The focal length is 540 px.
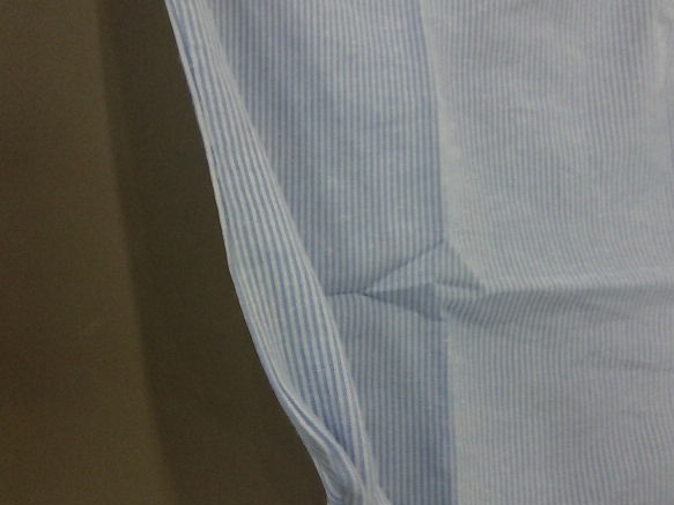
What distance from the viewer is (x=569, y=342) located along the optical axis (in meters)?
0.222

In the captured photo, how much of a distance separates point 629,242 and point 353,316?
126 millimetres

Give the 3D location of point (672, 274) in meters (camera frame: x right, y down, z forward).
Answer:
(0.145, 0.009, 0.235)

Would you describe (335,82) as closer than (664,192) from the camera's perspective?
Yes

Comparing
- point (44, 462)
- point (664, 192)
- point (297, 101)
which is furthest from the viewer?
point (664, 192)

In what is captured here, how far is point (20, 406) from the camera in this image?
0.180m

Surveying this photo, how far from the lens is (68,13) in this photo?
0.199 metres

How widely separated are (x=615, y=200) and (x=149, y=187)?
19.3cm

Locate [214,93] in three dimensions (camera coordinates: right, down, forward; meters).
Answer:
(-0.042, -0.055, 0.183)

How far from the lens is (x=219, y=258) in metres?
0.199

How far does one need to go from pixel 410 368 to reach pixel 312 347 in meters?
0.054

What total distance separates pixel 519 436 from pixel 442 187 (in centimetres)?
10.3

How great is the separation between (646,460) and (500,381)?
7.2 centimetres

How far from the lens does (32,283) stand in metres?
0.185

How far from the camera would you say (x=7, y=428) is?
17.8cm

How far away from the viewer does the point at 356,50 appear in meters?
0.213

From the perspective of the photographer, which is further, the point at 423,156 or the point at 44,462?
the point at 423,156

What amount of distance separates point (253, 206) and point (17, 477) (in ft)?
0.396

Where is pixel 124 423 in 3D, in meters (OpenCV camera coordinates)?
(-0.074, 0.060, 0.186)

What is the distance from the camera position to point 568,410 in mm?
219

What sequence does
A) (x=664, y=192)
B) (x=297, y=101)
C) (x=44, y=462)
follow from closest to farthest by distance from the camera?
1. (x=44, y=462)
2. (x=297, y=101)
3. (x=664, y=192)

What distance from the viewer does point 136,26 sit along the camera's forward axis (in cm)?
20.3

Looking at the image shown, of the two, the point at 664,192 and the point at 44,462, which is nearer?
the point at 44,462
